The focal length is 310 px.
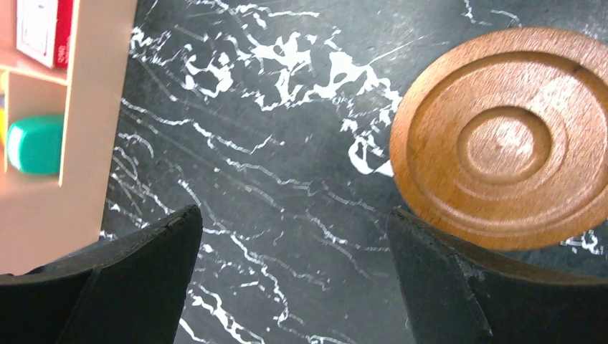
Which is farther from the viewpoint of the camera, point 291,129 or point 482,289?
point 291,129

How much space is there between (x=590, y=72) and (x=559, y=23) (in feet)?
0.089

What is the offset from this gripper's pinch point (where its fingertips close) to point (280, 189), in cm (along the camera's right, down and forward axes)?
(-1.0, -0.8, 6.7)

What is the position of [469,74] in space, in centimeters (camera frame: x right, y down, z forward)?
(8.5, -5.0, 15.2)

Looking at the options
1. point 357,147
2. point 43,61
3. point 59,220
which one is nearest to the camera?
point 357,147

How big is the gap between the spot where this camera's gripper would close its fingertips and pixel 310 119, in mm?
72

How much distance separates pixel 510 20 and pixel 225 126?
17.5 cm

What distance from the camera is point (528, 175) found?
154 mm

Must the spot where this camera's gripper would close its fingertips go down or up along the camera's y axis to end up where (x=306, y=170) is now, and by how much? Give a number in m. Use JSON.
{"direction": "up", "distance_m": 0.020}

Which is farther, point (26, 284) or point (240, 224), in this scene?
point (240, 224)

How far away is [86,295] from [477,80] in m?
0.176

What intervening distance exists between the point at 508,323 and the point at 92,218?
32.4 centimetres

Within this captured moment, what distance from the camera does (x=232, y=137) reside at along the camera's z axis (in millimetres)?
221

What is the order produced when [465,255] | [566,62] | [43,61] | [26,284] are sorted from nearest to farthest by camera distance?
1. [26,284]
2. [465,255]
3. [566,62]
4. [43,61]

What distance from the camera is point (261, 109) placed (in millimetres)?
208

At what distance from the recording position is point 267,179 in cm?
21.8

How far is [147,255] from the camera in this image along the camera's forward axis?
96 millimetres

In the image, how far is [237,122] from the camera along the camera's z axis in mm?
217

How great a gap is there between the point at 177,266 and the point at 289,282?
128mm

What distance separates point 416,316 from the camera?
11.3 cm

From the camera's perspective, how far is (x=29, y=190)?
8.80 inches

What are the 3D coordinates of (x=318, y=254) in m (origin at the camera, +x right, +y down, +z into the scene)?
(0.014, 0.056, 0.217)

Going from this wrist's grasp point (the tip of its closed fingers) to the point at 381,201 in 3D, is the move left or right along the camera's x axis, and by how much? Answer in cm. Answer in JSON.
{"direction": "right", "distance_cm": 5.4}

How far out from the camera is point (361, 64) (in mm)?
178

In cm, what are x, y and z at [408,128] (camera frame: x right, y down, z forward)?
(5.9, -2.5, 16.7)

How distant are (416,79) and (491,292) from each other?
0.422 ft

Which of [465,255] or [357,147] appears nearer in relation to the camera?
[465,255]
